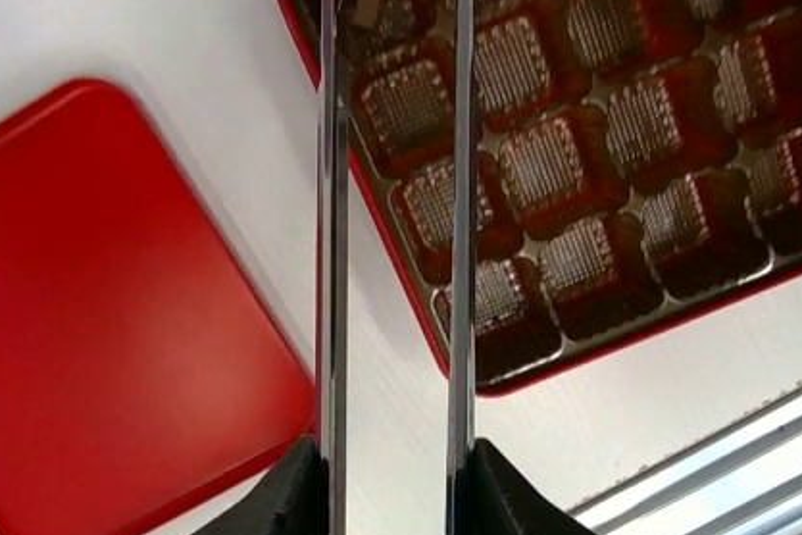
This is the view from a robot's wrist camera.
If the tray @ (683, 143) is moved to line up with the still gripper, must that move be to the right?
no

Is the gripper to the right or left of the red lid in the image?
right

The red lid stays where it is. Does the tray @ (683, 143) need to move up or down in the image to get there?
down

